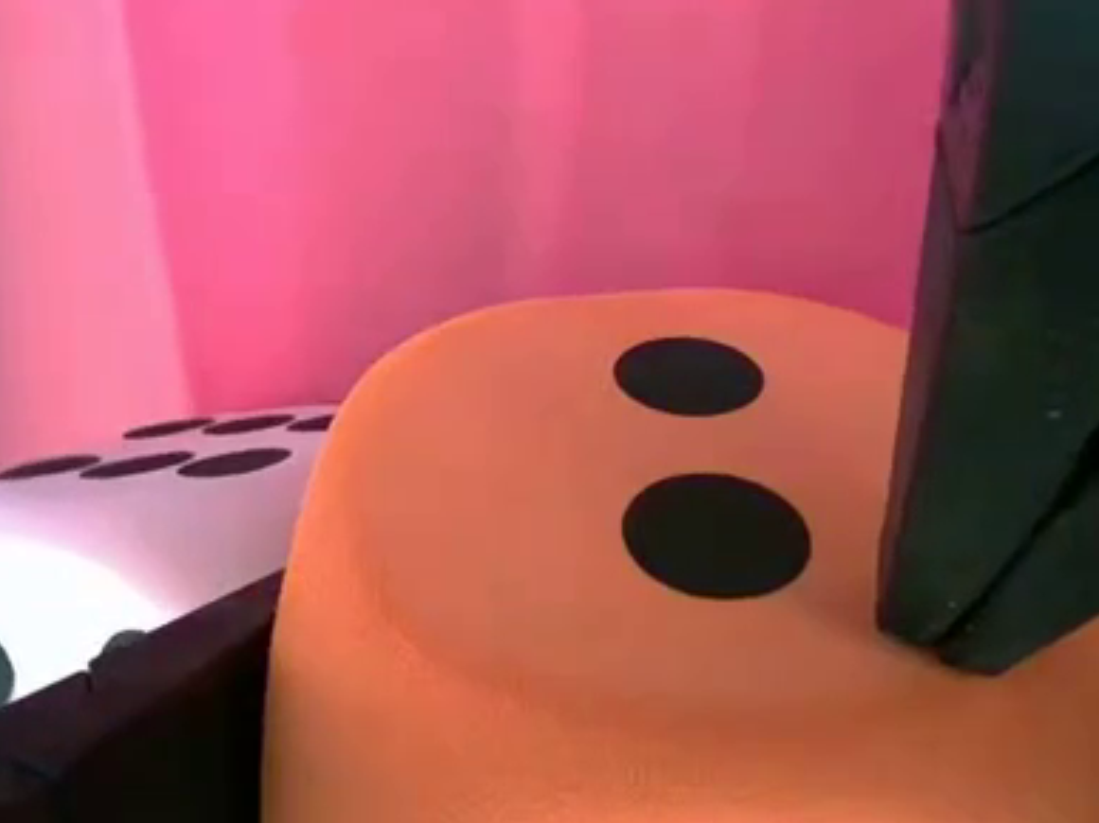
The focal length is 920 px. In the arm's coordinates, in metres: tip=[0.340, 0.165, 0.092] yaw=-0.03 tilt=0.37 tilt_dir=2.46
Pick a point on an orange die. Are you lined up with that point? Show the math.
Orange die: at (660, 662)
Spot straight below the gripper: (669, 600)
Offset right in the picture ≈ 0.007 m
Offset up in the picture ≈ 0.007 m (measured in the arm's xy plane; from this camera angle, the point appears below the landing spot)
Picture right, in the arm's axes = (cos(yaw), sin(yaw)) = (cos(-0.03), sin(-0.03)) = (1.000, -0.030)
Picture up, in the arm's axes = (-sin(yaw), cos(yaw)) = (0.030, 1.000)
Move = offset right * picture right + offset up * picture up = 0.007 * (1.000, -0.030) + 0.007 * (0.030, 1.000) = (0.007, 0.007) m
Target = tip + move = (0.340, 0.165) + (0.007, 0.007) = (0.347, 0.172) m
Distance to move = sqrt(0.007^2 + 0.007^2) = 0.010 m
Lined up (within 0.02 m)? 0.010 < 0.02, so yes
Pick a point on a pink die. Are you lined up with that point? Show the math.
Pink die: at (41, 560)
Spot straight below the gripper: (669, 600)
Offset right in the picture ≈ -0.088 m
Offset up in the picture ≈ 0.000 m
Picture right, in the arm's axes = (cos(yaw), sin(yaw)) = (cos(-0.03), sin(-0.03)) = (1.000, -0.030)
Picture up, in the arm's axes = (-sin(yaw), cos(yaw)) = (0.030, 1.000)
Move = offset right * picture right + offset up * picture up = -0.088 * (1.000, -0.030) + 0.000 * (0.030, 1.000) = (-0.088, 0.003) m
Target = tip + move = (0.340, 0.165) + (-0.088, 0.003) = (0.252, 0.168) m
Distance to move = sqrt((-0.088)^2 + 0.003^2) = 0.088 m
Lined up (within 0.02 m)? 0.088 >= 0.02, so no
